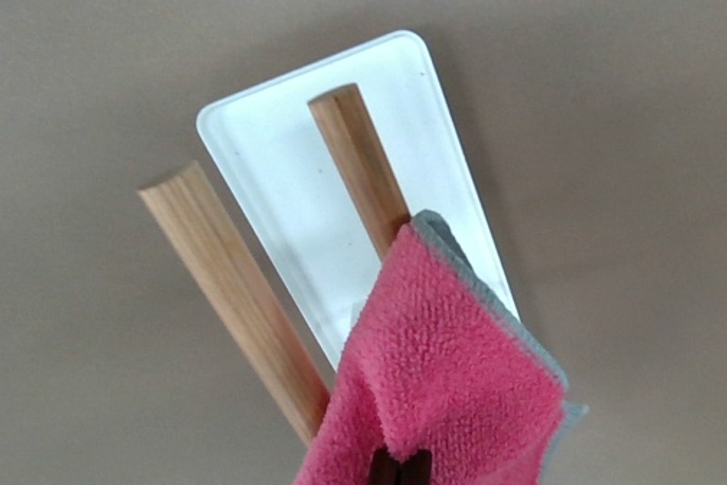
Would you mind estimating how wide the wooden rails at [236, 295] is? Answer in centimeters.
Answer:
1.5
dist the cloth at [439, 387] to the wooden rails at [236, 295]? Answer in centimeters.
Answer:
6.0
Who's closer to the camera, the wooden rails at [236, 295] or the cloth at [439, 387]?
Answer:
wooden rails
